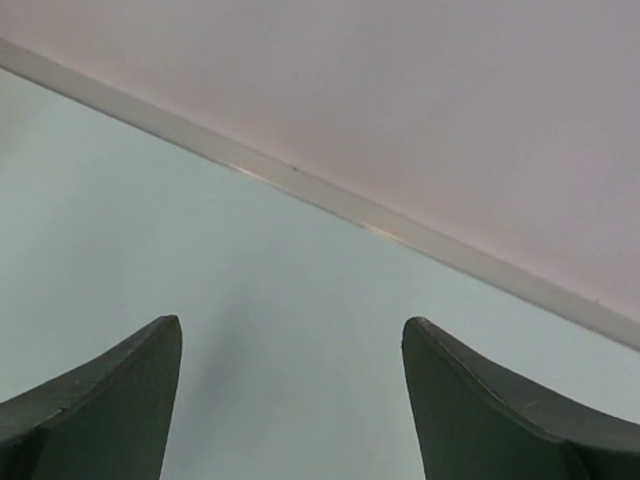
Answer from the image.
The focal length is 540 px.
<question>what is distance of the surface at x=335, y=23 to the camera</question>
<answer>~298 millimeters</answer>
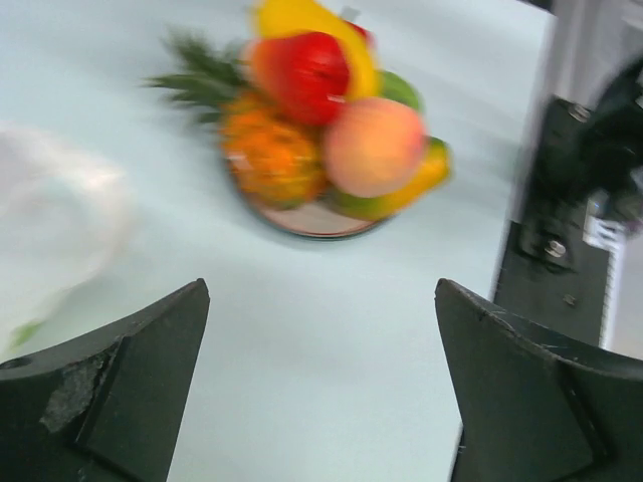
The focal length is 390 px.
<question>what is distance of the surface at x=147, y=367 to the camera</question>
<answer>~99 millimeters</answer>
